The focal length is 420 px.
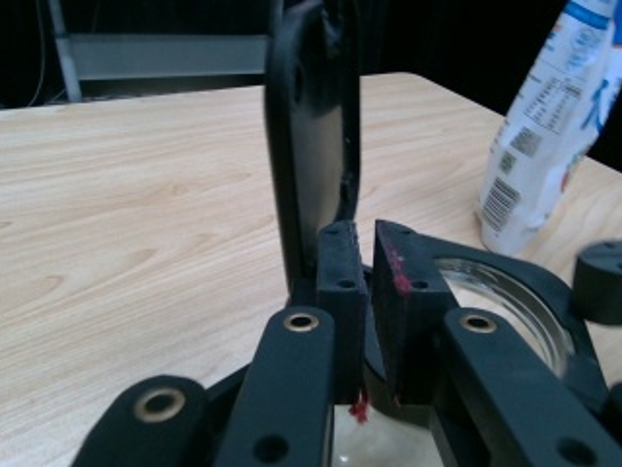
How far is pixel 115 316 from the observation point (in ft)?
0.716

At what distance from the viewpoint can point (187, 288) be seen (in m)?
0.238

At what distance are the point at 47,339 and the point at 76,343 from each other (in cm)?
1.4

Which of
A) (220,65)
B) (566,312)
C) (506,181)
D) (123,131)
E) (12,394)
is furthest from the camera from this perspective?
(220,65)

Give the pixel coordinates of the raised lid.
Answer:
(315, 146)

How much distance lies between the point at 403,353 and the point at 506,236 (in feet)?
0.792

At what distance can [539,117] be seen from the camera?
0.262 metres

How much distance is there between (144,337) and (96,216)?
0.356ft

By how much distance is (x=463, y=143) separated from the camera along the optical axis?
44.6cm

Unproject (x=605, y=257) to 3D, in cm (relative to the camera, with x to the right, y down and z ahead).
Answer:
(9.0, 0.7, 12.6)

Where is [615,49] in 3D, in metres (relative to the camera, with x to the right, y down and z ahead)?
(0.170, -0.103, 0.229)

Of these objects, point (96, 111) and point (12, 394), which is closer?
point (12, 394)

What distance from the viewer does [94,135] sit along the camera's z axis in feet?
1.186

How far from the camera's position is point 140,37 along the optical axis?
1439 millimetres

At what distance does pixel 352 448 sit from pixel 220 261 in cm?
13.2

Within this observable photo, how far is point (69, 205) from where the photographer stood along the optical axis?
28.4cm

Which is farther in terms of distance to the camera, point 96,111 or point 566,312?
point 96,111

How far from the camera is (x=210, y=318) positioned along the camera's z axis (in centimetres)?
22.5
